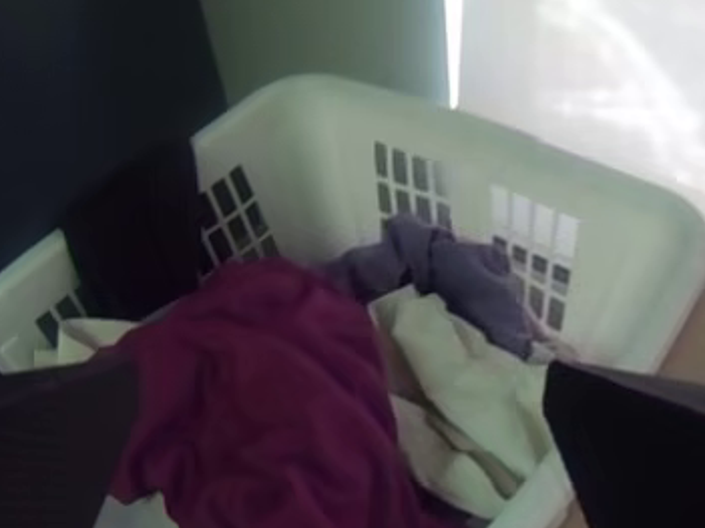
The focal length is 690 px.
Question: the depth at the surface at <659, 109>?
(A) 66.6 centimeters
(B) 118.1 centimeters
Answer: A

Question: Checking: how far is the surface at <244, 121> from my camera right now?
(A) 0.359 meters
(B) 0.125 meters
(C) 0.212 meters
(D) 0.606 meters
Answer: D

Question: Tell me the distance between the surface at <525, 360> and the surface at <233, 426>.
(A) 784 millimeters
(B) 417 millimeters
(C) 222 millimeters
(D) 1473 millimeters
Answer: C

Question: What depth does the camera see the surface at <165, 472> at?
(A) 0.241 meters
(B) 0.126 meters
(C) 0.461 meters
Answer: C

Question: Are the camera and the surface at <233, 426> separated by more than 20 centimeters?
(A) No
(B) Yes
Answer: B

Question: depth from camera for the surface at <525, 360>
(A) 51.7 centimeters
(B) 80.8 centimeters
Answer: A

